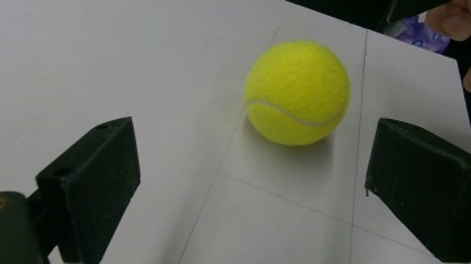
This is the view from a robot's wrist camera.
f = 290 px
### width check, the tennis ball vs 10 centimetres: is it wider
no

